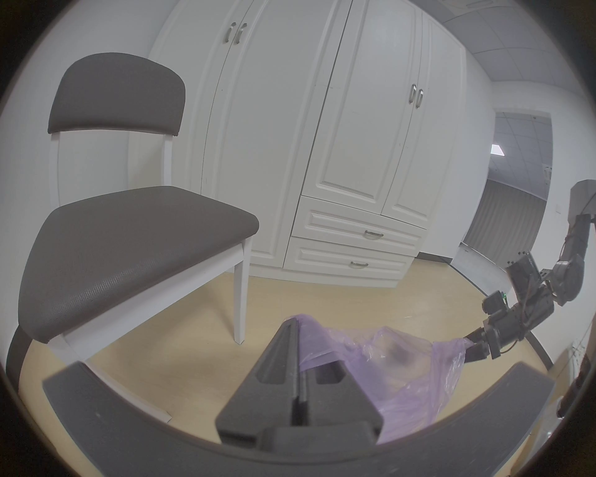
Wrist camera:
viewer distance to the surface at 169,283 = 0.16 meters.
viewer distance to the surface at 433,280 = 1.23 meters.
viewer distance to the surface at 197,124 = 0.46 meters.
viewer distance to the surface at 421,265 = 1.47 meters.
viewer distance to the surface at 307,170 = 0.59 meters.
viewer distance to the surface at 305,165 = 0.58 meters.
